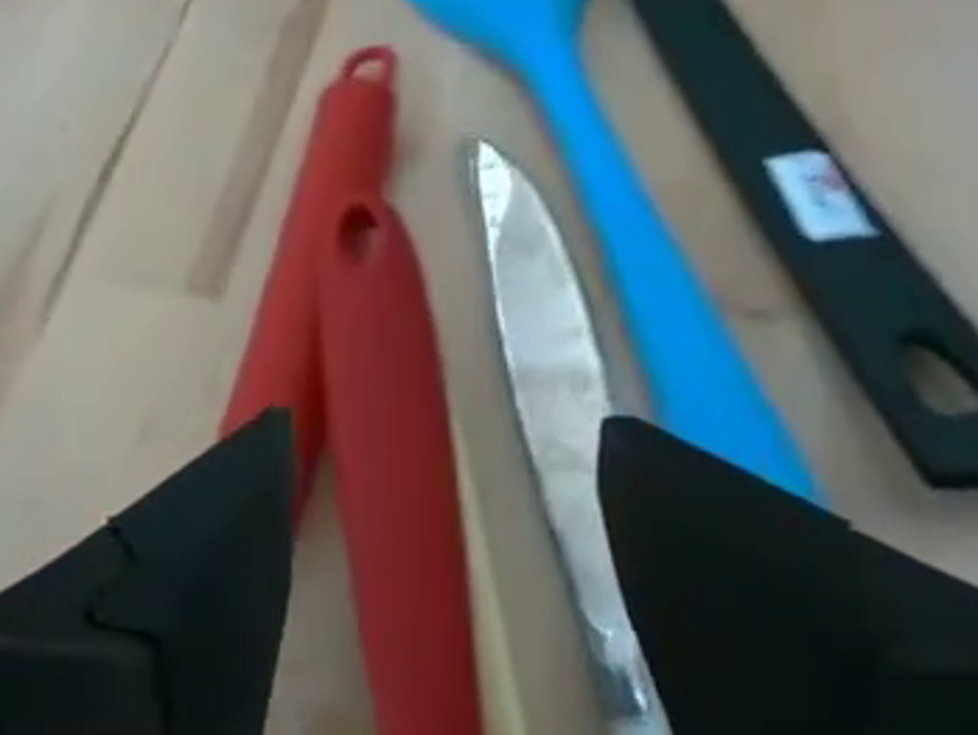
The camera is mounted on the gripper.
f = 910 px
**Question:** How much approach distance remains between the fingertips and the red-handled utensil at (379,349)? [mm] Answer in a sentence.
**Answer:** The forward offset of the red-handled utensil at (379,349) from the gripper's fingertips along the gripper's pointing direction is 62 millimeters.

